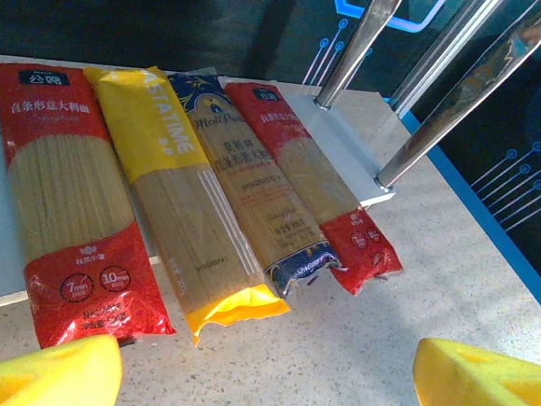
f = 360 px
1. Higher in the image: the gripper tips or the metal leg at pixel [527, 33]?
The metal leg at pixel [527, 33] is higher in the image.
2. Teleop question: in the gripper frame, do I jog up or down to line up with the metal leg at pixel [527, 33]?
Shift up.
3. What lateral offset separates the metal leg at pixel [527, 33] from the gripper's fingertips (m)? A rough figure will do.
My estimate is 0.23 meters to the right.
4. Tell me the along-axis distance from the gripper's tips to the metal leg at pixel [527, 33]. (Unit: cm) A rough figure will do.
30 centimeters along the approach axis.
